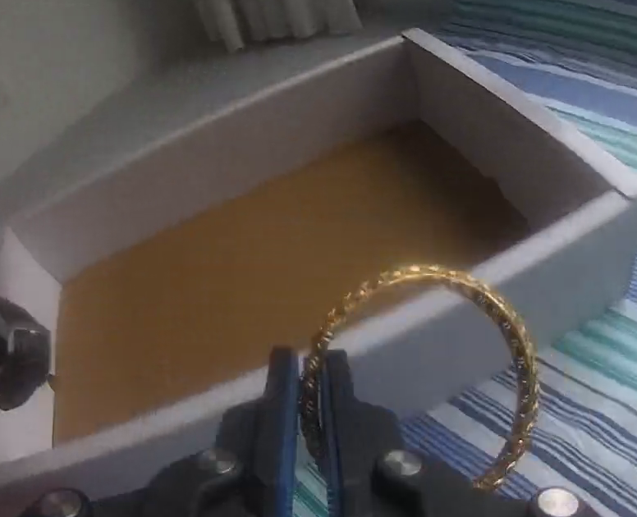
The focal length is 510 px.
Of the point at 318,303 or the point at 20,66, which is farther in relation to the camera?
the point at 20,66

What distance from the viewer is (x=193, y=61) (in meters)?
0.879

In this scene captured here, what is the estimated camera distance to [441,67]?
0.419 meters

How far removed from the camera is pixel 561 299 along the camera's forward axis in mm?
281

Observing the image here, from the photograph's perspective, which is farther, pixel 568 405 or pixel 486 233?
pixel 486 233

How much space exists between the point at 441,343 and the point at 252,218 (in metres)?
0.275

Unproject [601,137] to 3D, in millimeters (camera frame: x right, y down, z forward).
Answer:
(278, -114, 430)

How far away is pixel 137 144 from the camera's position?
0.702 m

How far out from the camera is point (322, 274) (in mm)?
420

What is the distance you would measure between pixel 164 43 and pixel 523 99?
0.815m

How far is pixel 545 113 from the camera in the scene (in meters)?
0.322

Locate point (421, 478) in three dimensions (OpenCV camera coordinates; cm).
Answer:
(1.7, 3.7, 7.8)

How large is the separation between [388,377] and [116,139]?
0.643 m

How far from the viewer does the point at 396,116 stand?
0.511 meters

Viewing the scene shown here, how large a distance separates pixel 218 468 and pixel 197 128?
1.354ft

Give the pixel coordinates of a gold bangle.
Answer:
(512, 342)

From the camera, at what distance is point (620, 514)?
0.226 m

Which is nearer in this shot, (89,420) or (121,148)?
(89,420)
